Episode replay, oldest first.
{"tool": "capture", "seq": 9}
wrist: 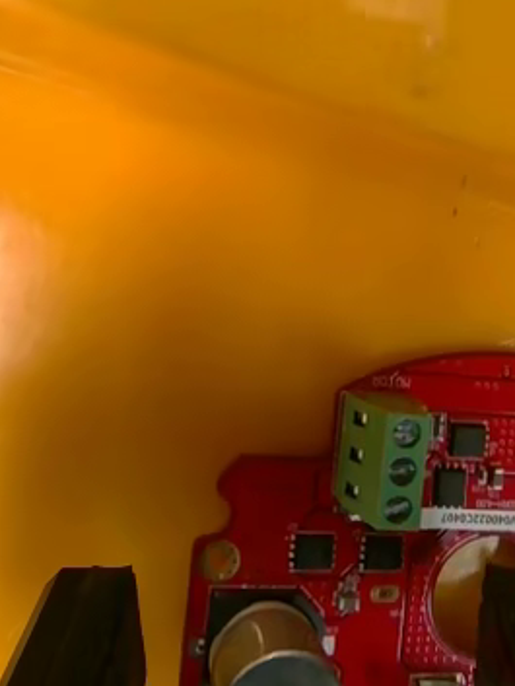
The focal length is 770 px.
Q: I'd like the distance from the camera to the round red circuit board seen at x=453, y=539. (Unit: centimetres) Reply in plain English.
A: Roughly 12.2 centimetres.
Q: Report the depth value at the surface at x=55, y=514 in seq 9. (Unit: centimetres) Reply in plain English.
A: Close to 11.7 centimetres.
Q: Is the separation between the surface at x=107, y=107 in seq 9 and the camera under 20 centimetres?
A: yes
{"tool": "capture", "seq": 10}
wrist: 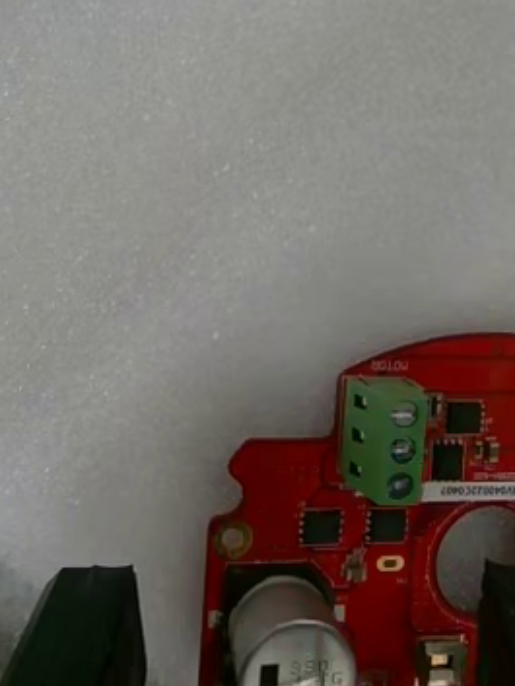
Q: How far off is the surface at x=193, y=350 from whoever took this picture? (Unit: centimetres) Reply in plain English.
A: Somewhere near 12.0 centimetres.
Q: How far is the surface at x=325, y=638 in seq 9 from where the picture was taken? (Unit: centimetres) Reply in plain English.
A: About 12.1 centimetres.
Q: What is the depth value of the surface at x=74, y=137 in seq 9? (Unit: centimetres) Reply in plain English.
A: The depth is 10.3 centimetres.
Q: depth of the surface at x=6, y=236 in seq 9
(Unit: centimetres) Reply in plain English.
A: The depth is 10.6 centimetres.
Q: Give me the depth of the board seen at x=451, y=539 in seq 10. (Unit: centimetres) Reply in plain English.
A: About 13.0 centimetres from the camera.
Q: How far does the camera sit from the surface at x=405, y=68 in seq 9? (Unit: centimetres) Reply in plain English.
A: Estimated at 4.2 centimetres.
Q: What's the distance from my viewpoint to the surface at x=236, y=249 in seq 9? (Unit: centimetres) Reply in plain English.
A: Close to 11.0 centimetres.
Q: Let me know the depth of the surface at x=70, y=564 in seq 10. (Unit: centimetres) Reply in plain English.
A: 12.7 centimetres or so.
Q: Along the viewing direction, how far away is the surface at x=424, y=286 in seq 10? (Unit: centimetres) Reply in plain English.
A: Looks like 12.2 centimetres.
